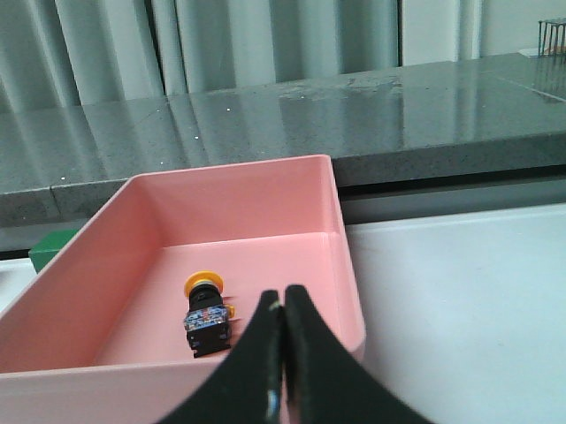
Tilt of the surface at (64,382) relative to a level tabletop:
88°
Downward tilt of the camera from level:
25°
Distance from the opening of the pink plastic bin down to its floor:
9.6 centimeters
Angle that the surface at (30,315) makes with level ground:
85°
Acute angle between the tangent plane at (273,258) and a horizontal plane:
0°
